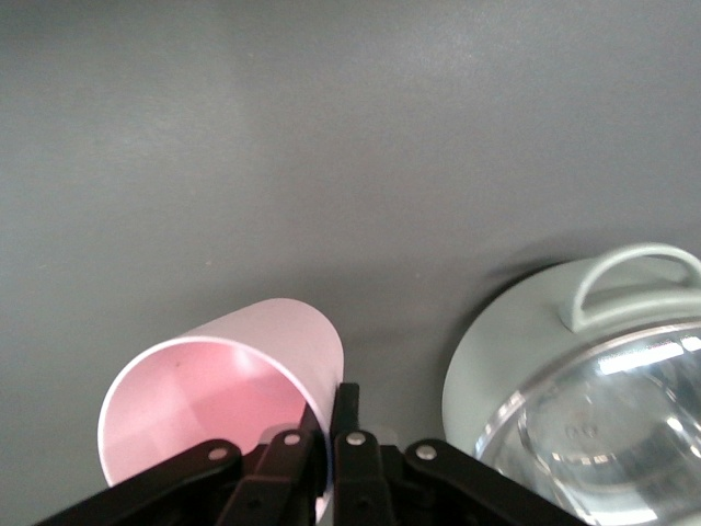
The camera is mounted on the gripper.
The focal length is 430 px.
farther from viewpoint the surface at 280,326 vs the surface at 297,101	the surface at 297,101
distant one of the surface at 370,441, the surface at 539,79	the surface at 539,79
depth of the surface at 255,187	34cm
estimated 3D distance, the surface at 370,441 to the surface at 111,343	36cm
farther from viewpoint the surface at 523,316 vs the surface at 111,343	the surface at 111,343
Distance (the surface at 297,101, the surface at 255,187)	7cm
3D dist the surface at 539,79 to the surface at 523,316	17cm
